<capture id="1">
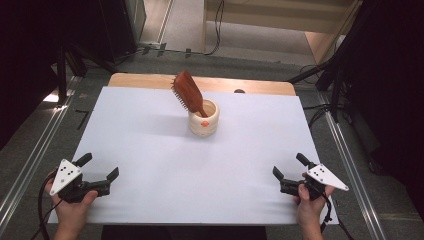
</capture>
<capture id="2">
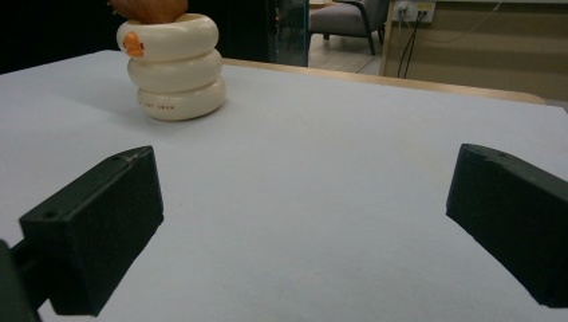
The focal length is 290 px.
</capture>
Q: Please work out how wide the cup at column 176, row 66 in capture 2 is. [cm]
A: About 9.6 centimetres.
